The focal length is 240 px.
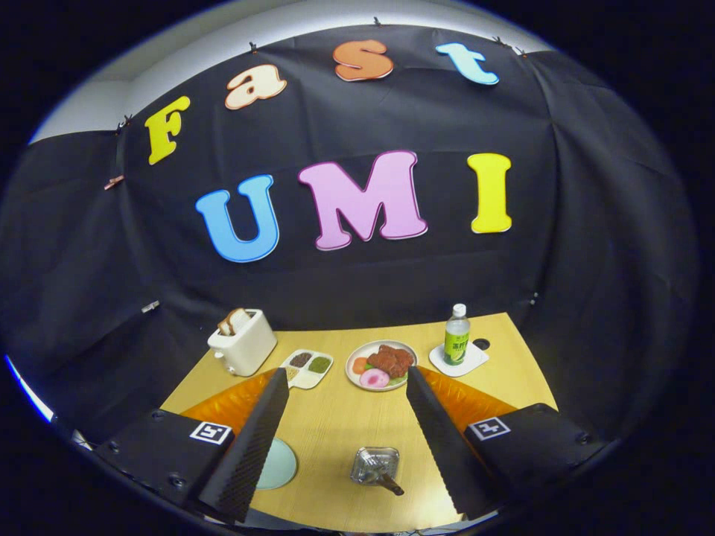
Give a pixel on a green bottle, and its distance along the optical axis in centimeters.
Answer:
(457,337), 51.4 centimeters

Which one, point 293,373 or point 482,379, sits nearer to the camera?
point 482,379

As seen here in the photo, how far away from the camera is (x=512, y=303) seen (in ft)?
2.768

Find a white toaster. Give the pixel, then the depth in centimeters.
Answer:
(243, 341), 66.2 centimeters

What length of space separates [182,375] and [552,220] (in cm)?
191.1

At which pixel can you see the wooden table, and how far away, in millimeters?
(328, 425), 463 millimeters

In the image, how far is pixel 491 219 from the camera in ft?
2.340

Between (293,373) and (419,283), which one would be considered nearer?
(293,373)

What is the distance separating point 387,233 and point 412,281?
0.211 meters

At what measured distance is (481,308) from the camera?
85.7 centimetres

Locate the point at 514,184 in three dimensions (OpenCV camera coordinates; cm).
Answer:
(52.7, -32.5, 65.2)

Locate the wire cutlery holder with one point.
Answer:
(376, 466)

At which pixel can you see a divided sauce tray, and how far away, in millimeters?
(308, 367), 675 millimeters

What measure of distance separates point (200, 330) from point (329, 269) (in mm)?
809

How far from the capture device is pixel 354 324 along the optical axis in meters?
0.917

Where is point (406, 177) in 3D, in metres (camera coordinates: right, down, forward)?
(0.148, -0.313, 0.680)

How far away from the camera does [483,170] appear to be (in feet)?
2.112

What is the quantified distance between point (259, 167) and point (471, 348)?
910 mm

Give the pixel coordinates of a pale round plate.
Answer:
(278, 464)

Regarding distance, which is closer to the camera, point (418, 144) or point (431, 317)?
point (418, 144)

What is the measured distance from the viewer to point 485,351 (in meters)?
0.587

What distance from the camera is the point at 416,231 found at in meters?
0.749

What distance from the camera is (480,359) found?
0.555m
